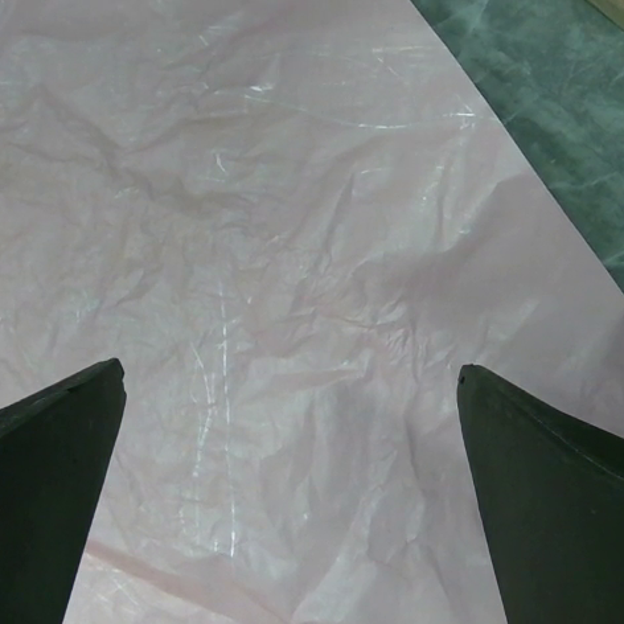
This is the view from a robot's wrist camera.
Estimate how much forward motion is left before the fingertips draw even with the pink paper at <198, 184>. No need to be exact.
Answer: 15 centimetres
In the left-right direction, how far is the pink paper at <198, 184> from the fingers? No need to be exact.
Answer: left: 5 centimetres
